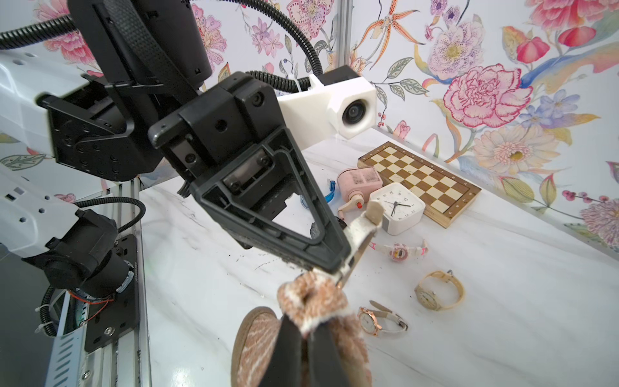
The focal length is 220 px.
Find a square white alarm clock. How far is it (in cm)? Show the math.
Position in the image: (403, 206)
Opposite edges: (388, 184), (409, 227)
Size in the image = sqrt((409 - 388)^2 + (227 - 184)^2) = 48 px
Physical size ≈ 9.4 cm
Depth = focal length * physical size / size in the image = 220 * 9.4 / 48 = 43.1 cm
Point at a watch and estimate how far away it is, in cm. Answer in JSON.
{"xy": [426, 297], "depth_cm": 33.1}
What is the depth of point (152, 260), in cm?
43.0
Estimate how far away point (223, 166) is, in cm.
11.9
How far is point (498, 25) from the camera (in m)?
0.426
